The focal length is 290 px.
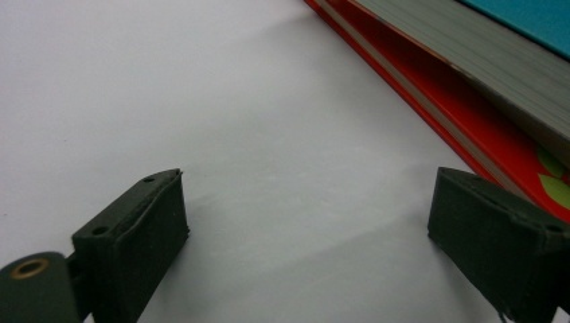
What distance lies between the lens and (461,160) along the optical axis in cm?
11.3

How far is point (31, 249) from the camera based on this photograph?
3.86 inches

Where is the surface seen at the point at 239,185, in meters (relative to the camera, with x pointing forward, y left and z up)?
(0.109, 0.017, -0.009)

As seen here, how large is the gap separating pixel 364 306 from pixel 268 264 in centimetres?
3.3

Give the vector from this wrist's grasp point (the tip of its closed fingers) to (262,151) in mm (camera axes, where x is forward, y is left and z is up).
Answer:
(3, 18, 12)

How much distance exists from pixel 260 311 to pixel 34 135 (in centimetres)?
11.5

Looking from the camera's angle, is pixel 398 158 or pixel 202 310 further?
pixel 398 158

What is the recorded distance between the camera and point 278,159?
11.4cm

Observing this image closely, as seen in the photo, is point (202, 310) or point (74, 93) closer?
point (202, 310)

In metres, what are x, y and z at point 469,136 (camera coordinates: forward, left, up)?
(0.105, -0.067, 0.009)

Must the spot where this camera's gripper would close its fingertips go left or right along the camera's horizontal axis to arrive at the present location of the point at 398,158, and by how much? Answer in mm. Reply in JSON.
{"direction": "right", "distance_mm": 35}

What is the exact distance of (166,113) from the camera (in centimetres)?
12.5

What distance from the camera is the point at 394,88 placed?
128mm

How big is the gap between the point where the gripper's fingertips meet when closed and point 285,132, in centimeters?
2.3

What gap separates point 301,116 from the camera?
0.124 metres

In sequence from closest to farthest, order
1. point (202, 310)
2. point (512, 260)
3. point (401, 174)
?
1. point (512, 260)
2. point (202, 310)
3. point (401, 174)

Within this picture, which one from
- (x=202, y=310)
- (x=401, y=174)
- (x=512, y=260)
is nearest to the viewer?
(x=512, y=260)

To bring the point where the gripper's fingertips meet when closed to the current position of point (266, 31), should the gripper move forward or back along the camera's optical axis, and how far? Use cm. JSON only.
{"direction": "forward", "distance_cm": 3.6}

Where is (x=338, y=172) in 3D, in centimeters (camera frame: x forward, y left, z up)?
(11.2, -2.0, -0.4)

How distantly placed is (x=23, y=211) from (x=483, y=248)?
5.74 inches

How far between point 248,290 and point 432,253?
0.203 ft

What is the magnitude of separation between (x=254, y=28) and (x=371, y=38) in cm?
6.0

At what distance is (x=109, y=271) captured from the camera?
2.22 inches

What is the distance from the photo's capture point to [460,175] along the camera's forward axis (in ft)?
0.271

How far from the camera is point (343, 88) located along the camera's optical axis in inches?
5.19

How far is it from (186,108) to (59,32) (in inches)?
3.44

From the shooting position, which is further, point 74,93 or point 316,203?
point 74,93
